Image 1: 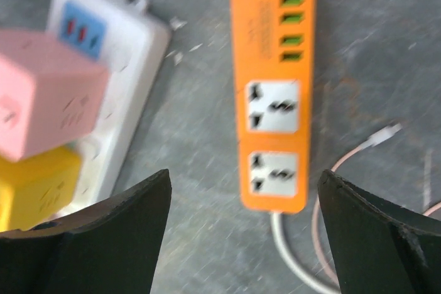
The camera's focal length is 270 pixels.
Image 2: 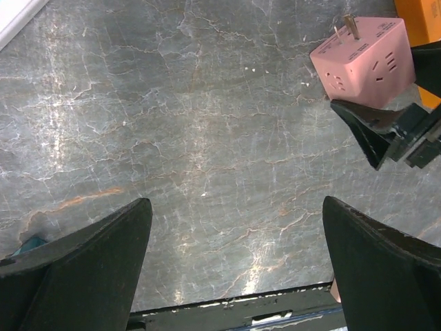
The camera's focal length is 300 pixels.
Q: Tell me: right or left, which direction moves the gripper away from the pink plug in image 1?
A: right
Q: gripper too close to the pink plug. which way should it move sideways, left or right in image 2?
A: left
